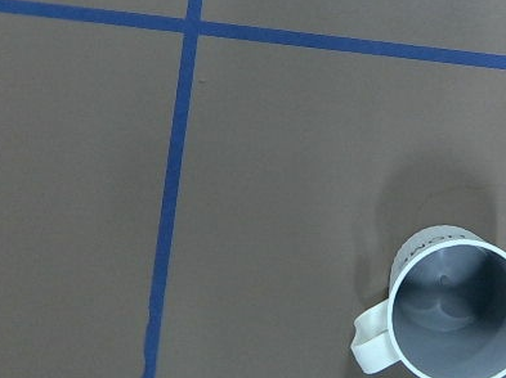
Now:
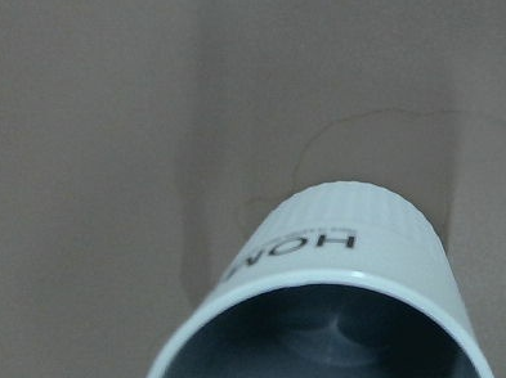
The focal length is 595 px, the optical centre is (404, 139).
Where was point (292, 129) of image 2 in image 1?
[412, 200]
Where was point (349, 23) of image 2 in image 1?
[438, 144]
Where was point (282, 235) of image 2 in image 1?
[430, 238]
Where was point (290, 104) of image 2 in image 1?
[410, 187]
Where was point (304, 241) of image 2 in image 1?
[443, 237]
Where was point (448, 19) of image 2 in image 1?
[487, 139]
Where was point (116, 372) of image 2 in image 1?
[319, 343]
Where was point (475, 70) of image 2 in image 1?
[503, 163]
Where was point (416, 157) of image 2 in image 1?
[476, 210]
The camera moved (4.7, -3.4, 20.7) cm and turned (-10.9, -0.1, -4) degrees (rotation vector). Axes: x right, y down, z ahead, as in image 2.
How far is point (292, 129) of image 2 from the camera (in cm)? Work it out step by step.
Same point in image 1: (412, 200)
Lens distortion: small
Without the rotation = (412, 200) rotated by (10.9, 0.1, 4) degrees = (413, 87)
Disparity in x = 413 - 292 = 121 px
Pixels from centre = 413 - 404 = 9 px
Depth = (focal length · move right - pixels from centre · move ahead) / disparity = (595 · 4.7 - 9 · 20.7) / 121 = (2796.5 - 186.3) / 121 = 2610.2 / 121 = 21.6 cm
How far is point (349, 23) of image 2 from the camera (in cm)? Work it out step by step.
Same point in image 1: (438, 144)
Lens distortion: small
Without the rotation = (438, 144) rotated by (10.9, 0.1, 4) degrees = (443, 32)
Disparity in x = 443 - 349 = 94 px
Pixels from centre = 443 - 404 = 39 px
Depth = (focal length · move right - pixels from centre · move ahead) / disparity = (595 · 4.7 - 39 · 20.7) / 94 = (2796.5 - 807.3) / 94 = 1989.2 / 94 = 21.2 cm
